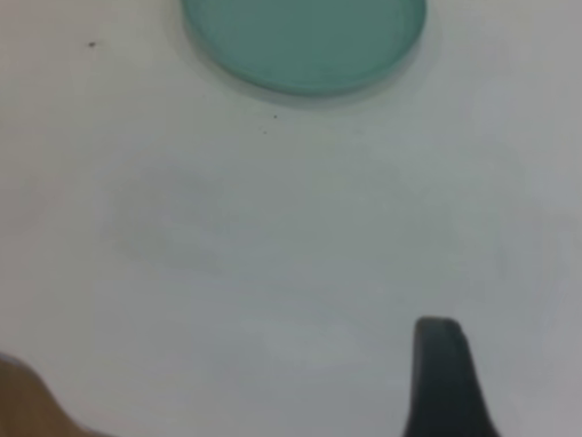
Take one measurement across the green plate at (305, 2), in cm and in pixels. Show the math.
Actual size ≈ 20.1 cm
Opposite edges: (183, 4), (425, 4)
Apparent size = 425 - 183 = 242 px
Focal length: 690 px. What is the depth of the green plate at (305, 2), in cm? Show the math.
Distance = focal length × actual size / apparent size = 690 × 20.1 / 242 = 57.3 cm
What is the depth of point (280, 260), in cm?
46.6
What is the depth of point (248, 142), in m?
0.513
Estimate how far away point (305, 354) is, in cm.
43.5
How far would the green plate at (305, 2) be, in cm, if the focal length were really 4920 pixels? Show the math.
Distance = focal length × actual size / apparent size = 4920 × 20.1 / 242 = 408.6 cm
